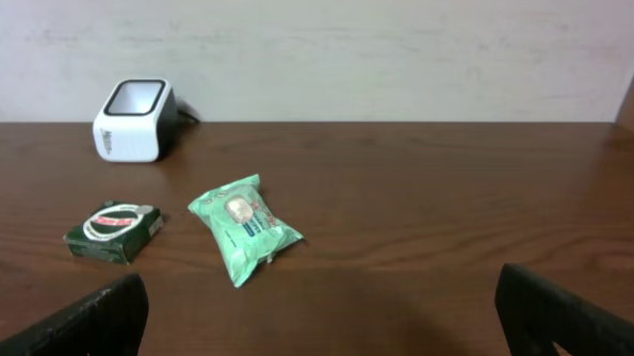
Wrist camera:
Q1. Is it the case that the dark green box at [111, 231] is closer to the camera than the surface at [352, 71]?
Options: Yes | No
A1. Yes

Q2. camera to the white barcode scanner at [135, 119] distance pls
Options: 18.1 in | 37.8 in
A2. 18.1 in

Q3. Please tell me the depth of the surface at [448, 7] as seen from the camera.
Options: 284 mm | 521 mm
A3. 521 mm

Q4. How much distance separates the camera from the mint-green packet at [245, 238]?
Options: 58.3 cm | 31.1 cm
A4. 31.1 cm

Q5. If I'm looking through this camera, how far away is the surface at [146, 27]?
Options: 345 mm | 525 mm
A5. 525 mm

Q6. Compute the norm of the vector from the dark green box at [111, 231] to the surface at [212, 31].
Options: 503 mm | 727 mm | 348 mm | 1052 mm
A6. 348 mm

